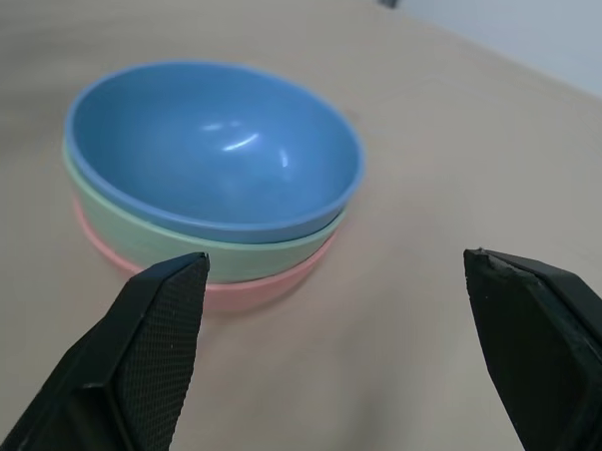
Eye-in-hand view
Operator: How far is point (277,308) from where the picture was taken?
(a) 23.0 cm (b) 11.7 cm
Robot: a
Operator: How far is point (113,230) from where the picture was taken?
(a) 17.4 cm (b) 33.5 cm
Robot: a
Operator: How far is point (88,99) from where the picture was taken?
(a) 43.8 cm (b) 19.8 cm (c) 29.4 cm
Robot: b
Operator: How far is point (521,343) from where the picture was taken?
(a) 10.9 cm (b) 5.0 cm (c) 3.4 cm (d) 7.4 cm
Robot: d
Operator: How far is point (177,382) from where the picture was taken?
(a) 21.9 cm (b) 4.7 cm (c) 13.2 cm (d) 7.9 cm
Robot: d
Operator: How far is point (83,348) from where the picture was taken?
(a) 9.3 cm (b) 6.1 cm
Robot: b
